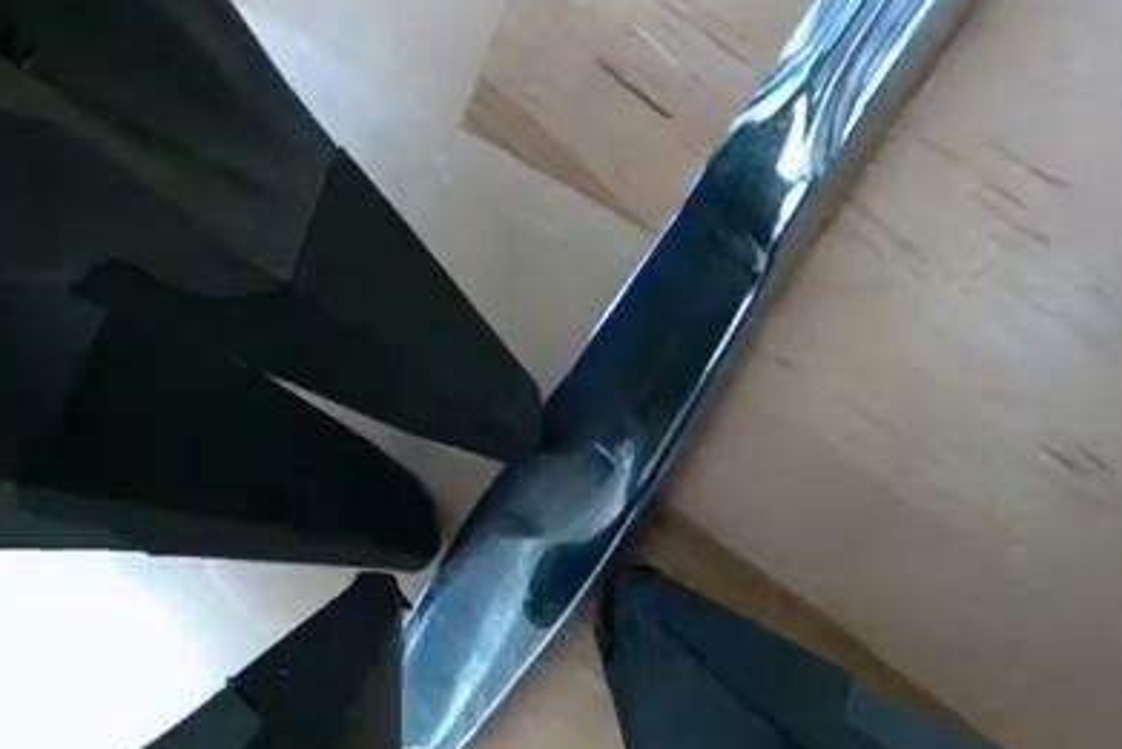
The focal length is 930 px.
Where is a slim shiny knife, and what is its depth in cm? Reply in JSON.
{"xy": [549, 523], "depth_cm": 11.5}
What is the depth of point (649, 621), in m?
0.09
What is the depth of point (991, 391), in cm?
8.9
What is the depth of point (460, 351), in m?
0.10
